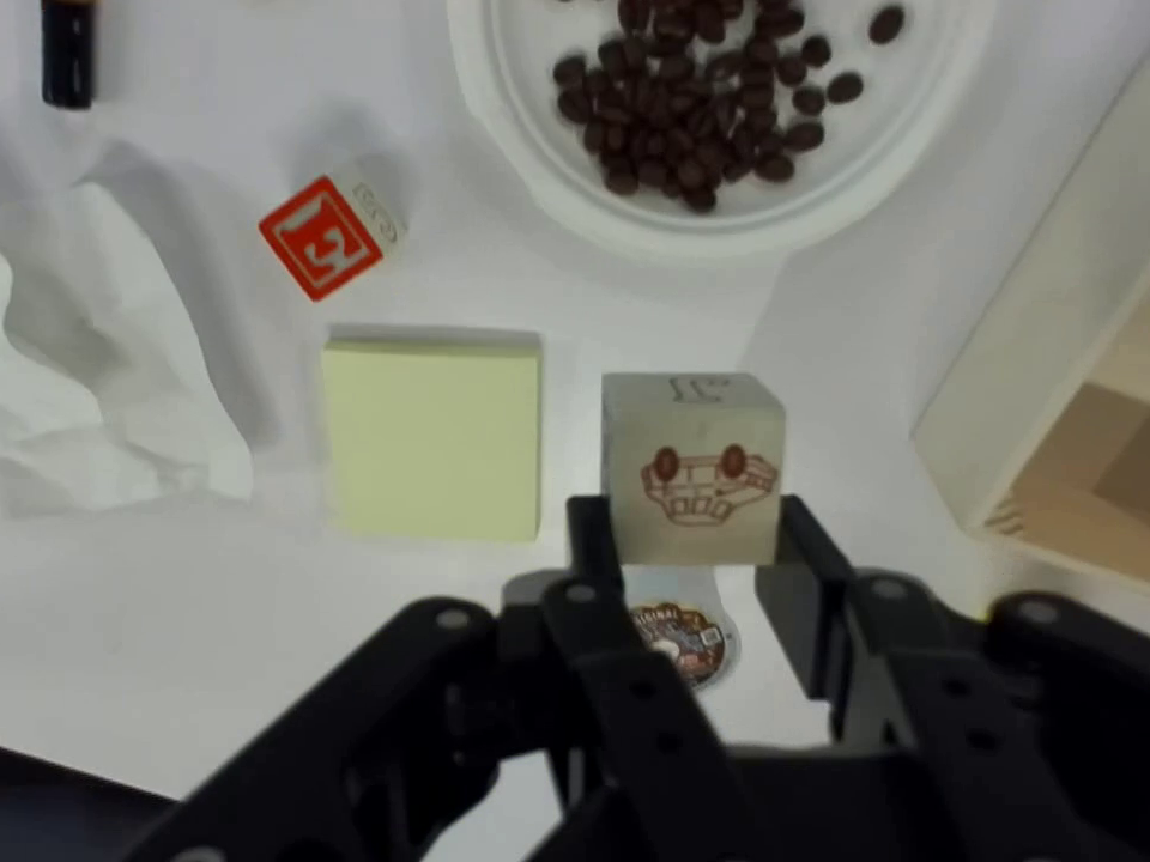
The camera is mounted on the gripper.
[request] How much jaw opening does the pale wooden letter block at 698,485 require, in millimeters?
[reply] 32mm
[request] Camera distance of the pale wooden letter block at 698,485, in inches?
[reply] 6.1in
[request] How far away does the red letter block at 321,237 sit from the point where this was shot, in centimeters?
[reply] 26.6cm
